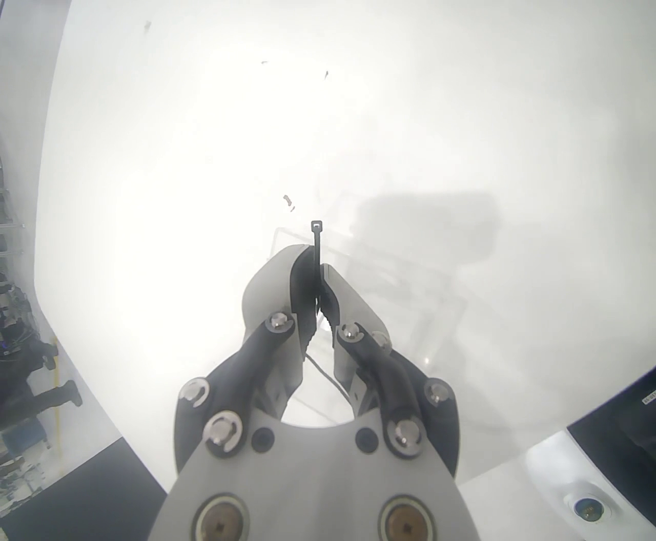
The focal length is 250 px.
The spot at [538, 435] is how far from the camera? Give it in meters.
0.131 metres.
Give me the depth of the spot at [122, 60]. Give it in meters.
0.213 metres.
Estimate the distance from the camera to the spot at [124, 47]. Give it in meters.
0.209 metres.
